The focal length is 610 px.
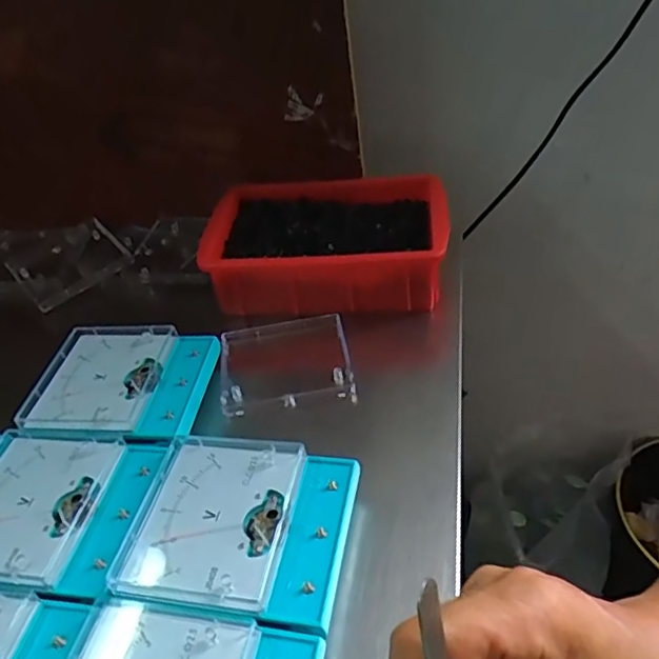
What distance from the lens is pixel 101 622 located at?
29.9 cm

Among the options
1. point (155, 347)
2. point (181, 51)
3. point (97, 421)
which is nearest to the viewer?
point (97, 421)

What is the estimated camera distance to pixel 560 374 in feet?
2.836

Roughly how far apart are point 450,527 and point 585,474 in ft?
2.406

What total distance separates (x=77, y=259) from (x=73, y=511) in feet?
1.104

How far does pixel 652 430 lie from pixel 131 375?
806 millimetres

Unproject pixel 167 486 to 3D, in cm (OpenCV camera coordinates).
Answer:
(-9.4, 9.2, 35.6)

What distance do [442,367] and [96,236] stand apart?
14.58 inches

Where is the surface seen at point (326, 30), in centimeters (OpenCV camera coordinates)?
(-0.2, -23.3, 47.4)

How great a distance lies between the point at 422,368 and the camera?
19.03 inches

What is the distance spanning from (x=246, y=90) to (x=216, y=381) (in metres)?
0.252

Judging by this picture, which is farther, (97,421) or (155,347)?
(155,347)

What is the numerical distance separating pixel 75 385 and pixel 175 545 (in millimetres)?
163

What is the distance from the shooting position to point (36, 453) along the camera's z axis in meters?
0.388

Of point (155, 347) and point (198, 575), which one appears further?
point (155, 347)

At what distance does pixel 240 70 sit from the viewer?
0.508m

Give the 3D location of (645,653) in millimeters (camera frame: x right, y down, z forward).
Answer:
(95, 97, 183)

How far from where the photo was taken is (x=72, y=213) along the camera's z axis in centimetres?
65.8

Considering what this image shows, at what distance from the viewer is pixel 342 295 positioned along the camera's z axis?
0.498 metres

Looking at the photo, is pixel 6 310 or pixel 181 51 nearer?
pixel 181 51

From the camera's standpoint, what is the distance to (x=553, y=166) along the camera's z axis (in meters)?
0.637

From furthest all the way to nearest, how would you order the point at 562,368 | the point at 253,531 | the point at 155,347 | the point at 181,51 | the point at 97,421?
the point at 562,368
the point at 181,51
the point at 155,347
the point at 97,421
the point at 253,531

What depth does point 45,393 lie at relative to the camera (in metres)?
0.426
